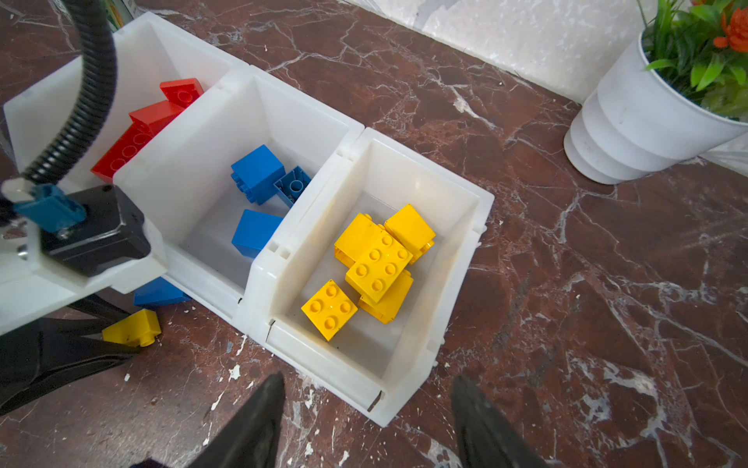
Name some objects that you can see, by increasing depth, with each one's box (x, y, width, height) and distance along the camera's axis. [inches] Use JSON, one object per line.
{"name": "white plastic bin", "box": [114, 66, 249, 257], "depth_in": 8.6}
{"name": "white plastic bin", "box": [234, 129, 260, 296], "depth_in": 9.0}
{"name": "blue toy brick", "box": [232, 210, 50, 48], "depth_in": 9.1}
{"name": "red toy brick", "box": [129, 101, 55, 36], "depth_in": 9.8}
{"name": "blue toy brick", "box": [231, 145, 54, 60], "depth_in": 9.9}
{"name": "white flower pot", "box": [564, 35, 184, 149], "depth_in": 10.2}
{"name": "blue toy brick", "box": [274, 166, 37, 42], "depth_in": 10.3}
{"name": "white plastic bin", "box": [4, 13, 245, 180], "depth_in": 10.5}
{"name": "red toy brick", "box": [91, 124, 61, 60], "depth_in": 10.5}
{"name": "red toy brick", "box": [160, 78, 44, 30], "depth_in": 10.8}

